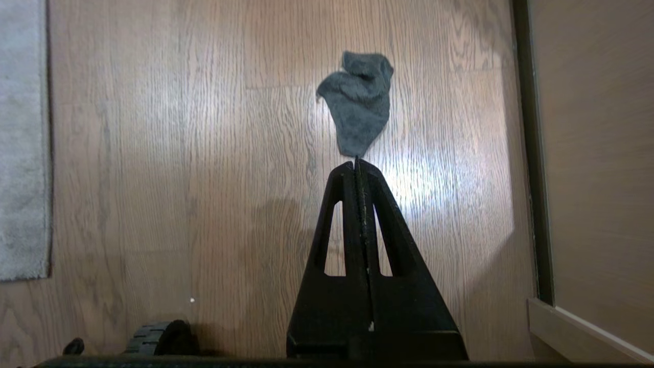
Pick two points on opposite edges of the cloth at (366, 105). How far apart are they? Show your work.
Actual size ≈ 11.7 cm
Edges: (325, 102), (389, 107)
Size in the image = √((389 - 325)² + (107 - 102)²) = 64 px
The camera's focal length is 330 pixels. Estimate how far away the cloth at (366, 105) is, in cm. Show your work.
Distance from the camera = focal length × actual size / size in the image = 330 × 11.7 / 64 = 60.3 cm
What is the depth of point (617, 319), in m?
0.40
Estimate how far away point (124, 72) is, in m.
0.64
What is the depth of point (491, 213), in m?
0.58
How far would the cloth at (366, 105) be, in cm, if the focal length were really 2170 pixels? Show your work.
Distance from the camera = focal length × actual size / size in the image = 2170 × 11.7 / 64 = 396.7 cm
